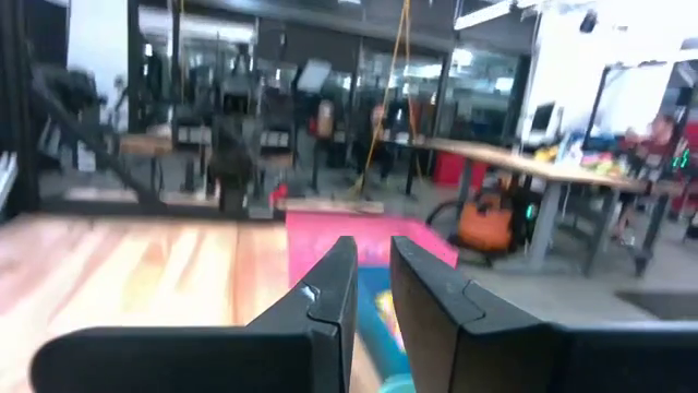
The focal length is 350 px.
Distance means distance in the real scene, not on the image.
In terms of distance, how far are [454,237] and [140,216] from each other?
288.8 centimetres

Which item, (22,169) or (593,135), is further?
(593,135)

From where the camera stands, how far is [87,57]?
2585 mm

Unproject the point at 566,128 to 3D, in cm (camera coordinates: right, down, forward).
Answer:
(247.2, -74.8, 398.6)

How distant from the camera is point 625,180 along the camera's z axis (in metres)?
2.731

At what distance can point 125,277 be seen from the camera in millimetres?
477

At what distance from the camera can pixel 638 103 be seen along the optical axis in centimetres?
347.7

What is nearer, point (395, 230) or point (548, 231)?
point (395, 230)

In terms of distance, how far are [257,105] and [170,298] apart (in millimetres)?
332

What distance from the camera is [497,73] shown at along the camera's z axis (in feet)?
15.314

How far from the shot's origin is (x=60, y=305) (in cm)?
40.4

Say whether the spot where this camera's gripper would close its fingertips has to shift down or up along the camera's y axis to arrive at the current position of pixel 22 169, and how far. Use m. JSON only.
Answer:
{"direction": "up", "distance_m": 0.062}

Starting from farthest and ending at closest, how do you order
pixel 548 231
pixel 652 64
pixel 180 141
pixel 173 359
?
pixel 652 64 > pixel 548 231 > pixel 180 141 > pixel 173 359

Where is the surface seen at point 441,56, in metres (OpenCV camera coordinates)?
(1.184, -1.743, 4.477)

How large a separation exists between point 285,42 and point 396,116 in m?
1.576

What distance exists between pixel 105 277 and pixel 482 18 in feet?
16.710

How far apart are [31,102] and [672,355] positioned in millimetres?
829

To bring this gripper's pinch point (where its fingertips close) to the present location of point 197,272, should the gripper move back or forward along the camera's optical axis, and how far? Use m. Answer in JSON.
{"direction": "forward", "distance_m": 0.410}

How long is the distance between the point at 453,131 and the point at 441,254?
4414mm

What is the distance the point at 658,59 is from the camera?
139.01 inches

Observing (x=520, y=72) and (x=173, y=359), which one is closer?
(x=173, y=359)

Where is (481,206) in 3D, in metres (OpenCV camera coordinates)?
(1.166, 0.106, 3.093)

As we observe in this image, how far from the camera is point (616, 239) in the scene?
10.573ft

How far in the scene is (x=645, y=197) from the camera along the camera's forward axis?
119.40 inches

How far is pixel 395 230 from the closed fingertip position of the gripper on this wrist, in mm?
597

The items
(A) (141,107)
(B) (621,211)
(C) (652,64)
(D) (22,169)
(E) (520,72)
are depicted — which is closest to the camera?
(D) (22,169)

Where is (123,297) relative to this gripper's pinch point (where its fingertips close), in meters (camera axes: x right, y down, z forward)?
(-0.285, 0.108, 0.325)
